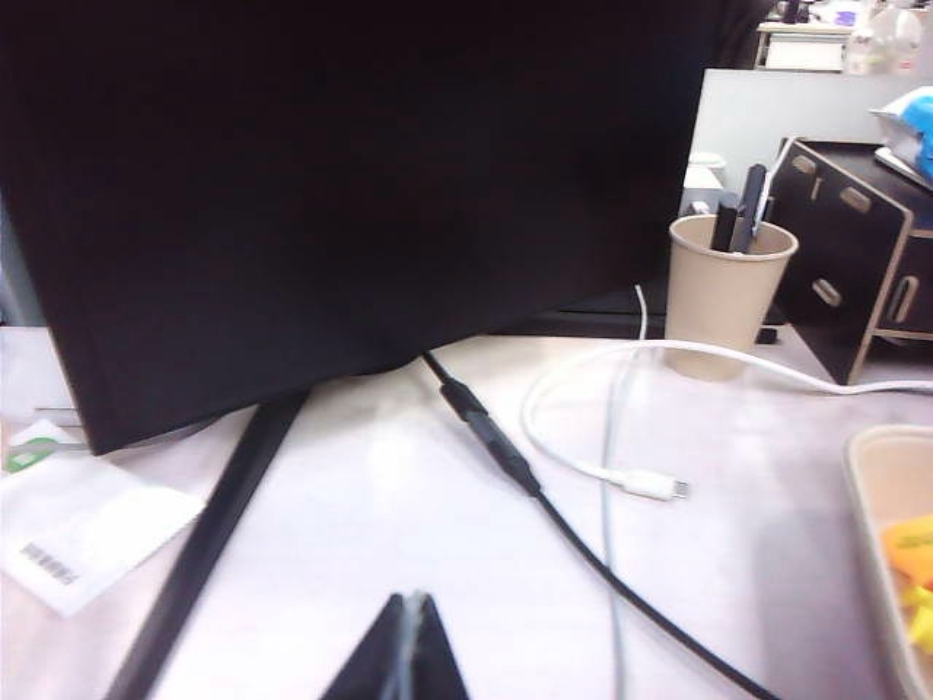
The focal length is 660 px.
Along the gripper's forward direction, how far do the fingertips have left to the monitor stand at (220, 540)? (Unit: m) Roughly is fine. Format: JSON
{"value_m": 0.16}

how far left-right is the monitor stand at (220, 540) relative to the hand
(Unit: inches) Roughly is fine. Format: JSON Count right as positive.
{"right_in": -4}

